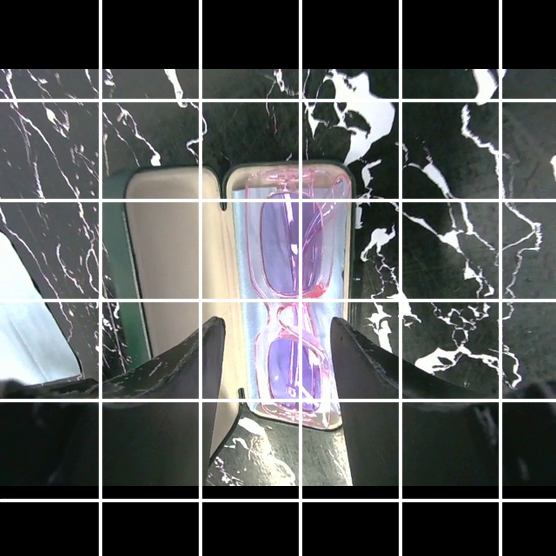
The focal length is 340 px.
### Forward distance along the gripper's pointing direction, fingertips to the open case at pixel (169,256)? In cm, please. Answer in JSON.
{"result_cm": 2.9}

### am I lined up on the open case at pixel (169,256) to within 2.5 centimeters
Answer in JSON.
{"result": false}

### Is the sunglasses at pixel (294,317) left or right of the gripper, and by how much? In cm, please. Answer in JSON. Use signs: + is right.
{"right_cm": 0.9}

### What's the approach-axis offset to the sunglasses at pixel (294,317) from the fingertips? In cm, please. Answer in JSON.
{"result_cm": 3.3}

